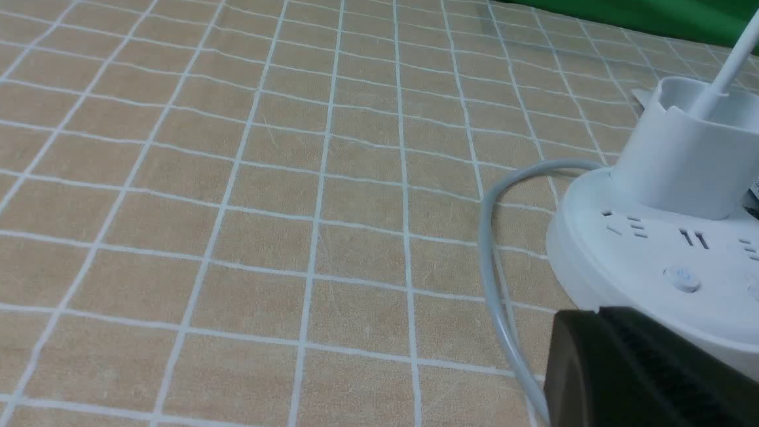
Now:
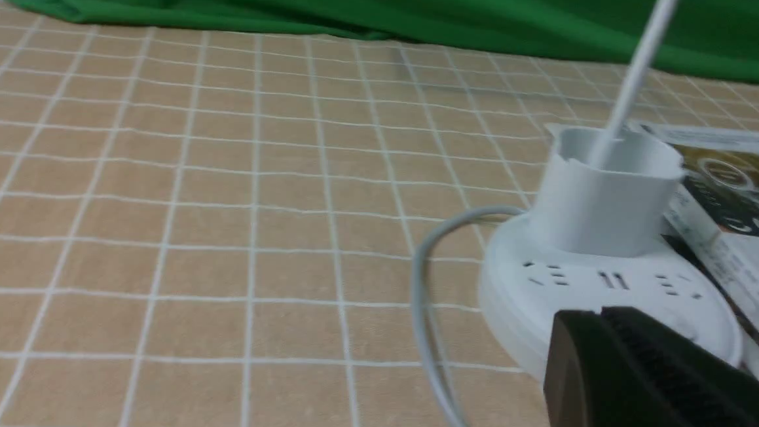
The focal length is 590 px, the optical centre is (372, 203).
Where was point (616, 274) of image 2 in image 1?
[698, 233]
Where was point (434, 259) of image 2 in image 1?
[504, 204]
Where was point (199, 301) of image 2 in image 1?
[267, 214]
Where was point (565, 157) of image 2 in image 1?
[665, 105]
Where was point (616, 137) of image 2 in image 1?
[721, 92]
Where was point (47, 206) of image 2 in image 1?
[130, 111]
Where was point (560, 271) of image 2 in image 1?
[640, 224]
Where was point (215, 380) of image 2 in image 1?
[278, 287]
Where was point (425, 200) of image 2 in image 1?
[500, 149]
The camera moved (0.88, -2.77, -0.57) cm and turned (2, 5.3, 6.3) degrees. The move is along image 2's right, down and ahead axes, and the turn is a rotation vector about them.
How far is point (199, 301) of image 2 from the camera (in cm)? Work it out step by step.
In image 1: (267, 214)
Lens distortion: small
Without the rotation = (267, 214) rotated by (-2, -5.3, -6.3) degrees = (213, 250)
Shift in y = 250 − 301 = -51 px
Pixels from centre = 250 − 203 = 47 px
Depth = (focal length × move down − pixels from centre × move ahead) / shift = (590 × (-2.77) − 47 × (-0.57)) / (-51) = (-1634.3 − (-26.79)) / (-51) = -1607.51 / (-51) = 31.5 cm
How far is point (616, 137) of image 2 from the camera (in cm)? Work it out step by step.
In image 1: (721, 92)
Lens distortion: small
Without the rotation = (721, 92) rotated by (-2, -5.3, -6.3) degrees = (637, 85)
Shift in y = 85 − 137 = -52 px
Pixels from centre = 85 − 203 = -118 px
Depth = (focal length × move down − pixels from centre × move ahead) / shift = (590 × (-2.77) − (-118) × (-0.57)) / (-52) = (-1634.3 − 67.26) / (-52) = -1701.56 / (-52) = 32.7 cm
